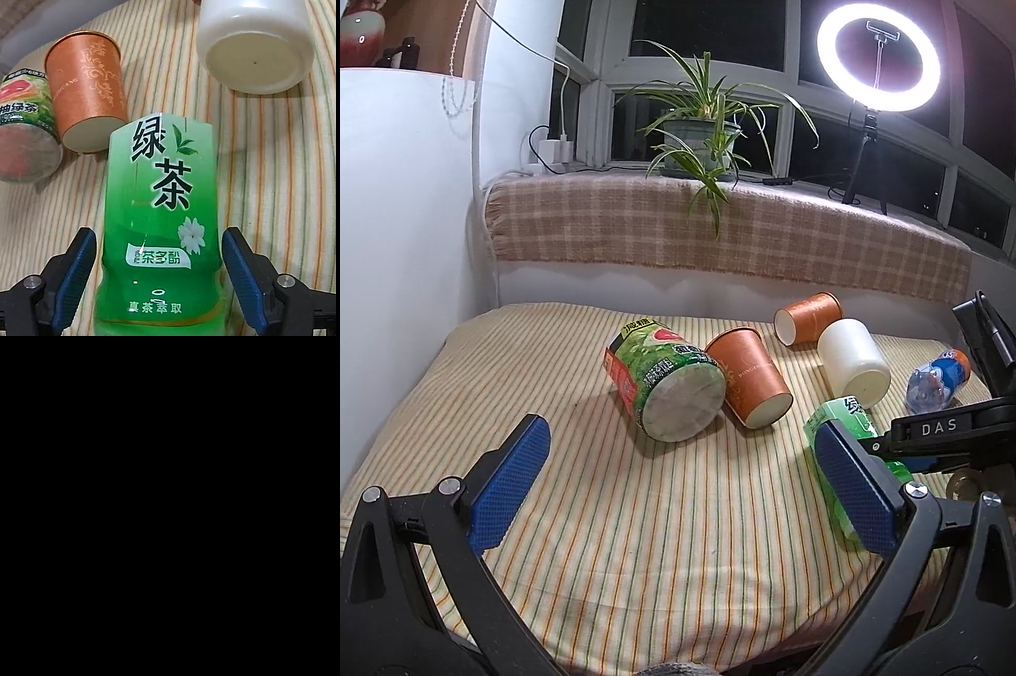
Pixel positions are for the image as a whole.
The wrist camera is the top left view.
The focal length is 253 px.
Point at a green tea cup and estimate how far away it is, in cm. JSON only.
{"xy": [160, 233], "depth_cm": 9.9}
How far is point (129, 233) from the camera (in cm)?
10.1
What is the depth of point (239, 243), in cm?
9.7
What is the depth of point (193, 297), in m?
0.090
